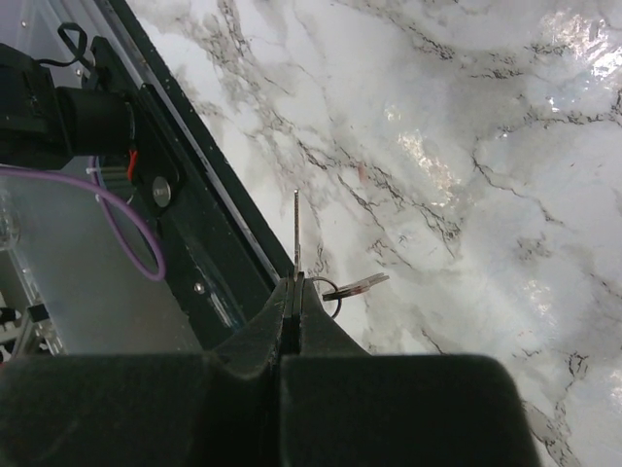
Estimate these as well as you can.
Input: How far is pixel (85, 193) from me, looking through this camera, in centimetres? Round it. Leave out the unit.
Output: 49
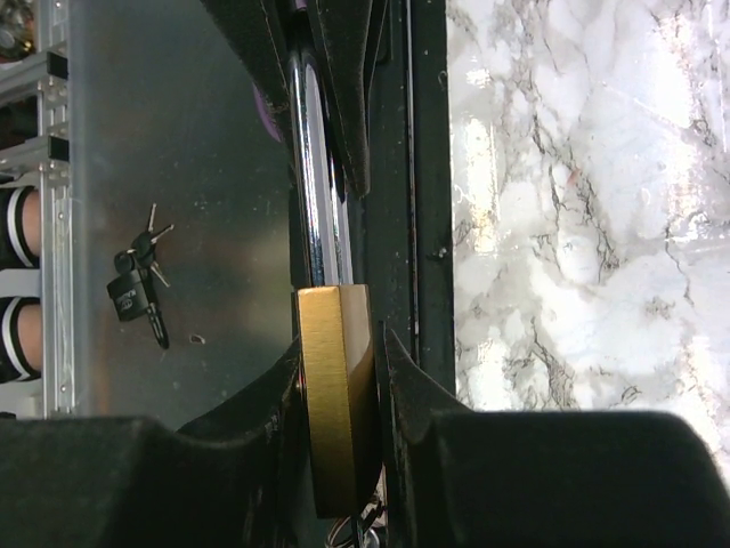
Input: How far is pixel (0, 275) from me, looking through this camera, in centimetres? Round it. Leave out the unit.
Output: 79
